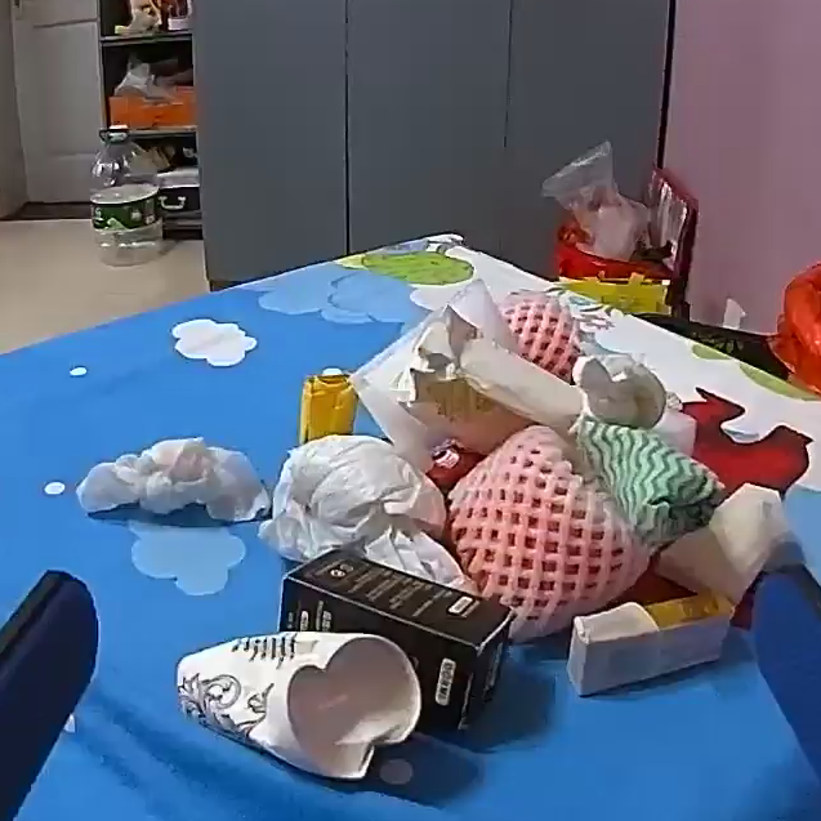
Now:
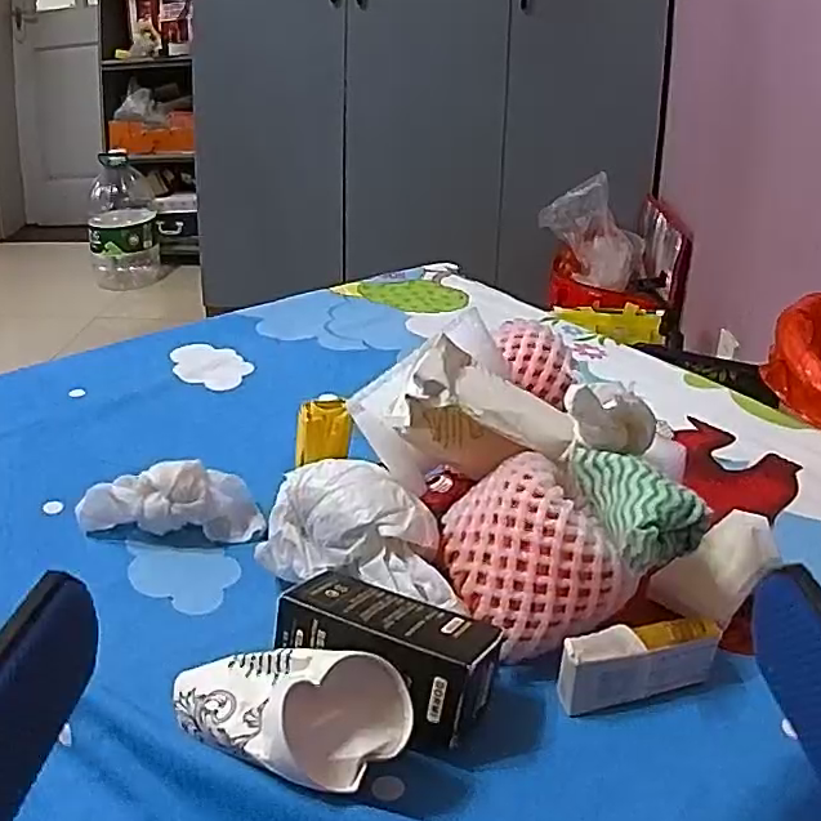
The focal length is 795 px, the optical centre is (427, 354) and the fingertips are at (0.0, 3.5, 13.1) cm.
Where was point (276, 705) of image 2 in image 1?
[281, 690]
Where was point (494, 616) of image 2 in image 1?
[502, 594]
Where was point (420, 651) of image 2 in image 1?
[428, 632]
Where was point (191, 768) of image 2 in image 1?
[196, 754]
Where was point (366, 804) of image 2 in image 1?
[374, 790]
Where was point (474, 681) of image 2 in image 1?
[483, 661]
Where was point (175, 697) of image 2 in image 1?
[179, 682]
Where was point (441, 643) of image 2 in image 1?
[449, 624]
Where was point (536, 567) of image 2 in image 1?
[545, 544]
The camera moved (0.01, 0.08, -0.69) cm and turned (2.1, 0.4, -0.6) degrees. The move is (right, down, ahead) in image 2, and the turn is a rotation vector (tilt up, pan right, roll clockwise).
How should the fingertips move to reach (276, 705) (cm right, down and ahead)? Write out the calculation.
In image 1: (281, 690)
Lens distortion: too large to triangulate
Estimated depth ≈ 23.4 cm
Right of the camera ≈ -4.8 cm
Down from the camera ≈ 11.3 cm
Offset = (right, down, depth) - fingertips = (-4.8, 11.3, 23.4) - (0.0, 3.5, 13.1) = (-4.8, 7.8, 10.3) cm
Between the fingers? no
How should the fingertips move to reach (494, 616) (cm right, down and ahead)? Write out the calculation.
In image 1: (502, 594)
Lens distortion: too large to triangulate
Estimated depth ≈ 32.1 cm
Right of the camera ≈ 2.8 cm
Down from the camera ≈ 11.0 cm
Offset = (right, down, depth) - fingertips = (2.8, 11.0, 32.1) - (0.0, 3.5, 13.1) = (2.8, 7.5, 19.0) cm
Between the fingers? no
